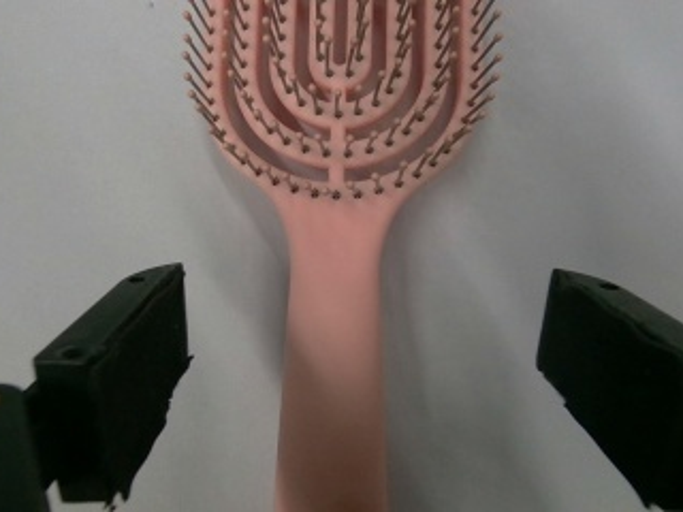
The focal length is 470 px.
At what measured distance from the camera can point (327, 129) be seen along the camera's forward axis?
0.109 m

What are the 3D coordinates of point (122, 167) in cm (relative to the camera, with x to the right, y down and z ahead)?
(-6.0, -2.5, 12.5)

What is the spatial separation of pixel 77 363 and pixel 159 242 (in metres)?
0.071

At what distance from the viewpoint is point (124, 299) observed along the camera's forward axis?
0.076 m

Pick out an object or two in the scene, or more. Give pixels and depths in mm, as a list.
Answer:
- handle (331, 321): 103 mm

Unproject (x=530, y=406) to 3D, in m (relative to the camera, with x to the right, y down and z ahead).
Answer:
(0.051, 0.040, 0.127)

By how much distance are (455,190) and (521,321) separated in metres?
0.039

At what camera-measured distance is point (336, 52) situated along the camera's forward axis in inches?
4.38

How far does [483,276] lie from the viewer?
126 mm

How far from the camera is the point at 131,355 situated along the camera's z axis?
6.9cm

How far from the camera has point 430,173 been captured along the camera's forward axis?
0.356 feet

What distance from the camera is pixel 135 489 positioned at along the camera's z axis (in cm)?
12.6

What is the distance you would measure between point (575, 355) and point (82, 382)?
0.079 meters

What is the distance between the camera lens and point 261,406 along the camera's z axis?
4.96 inches

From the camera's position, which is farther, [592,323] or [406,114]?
[406,114]

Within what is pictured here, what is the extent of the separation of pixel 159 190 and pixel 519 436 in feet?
0.388

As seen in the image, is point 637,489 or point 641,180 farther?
point 641,180

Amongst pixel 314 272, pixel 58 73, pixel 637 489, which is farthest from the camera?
pixel 58 73
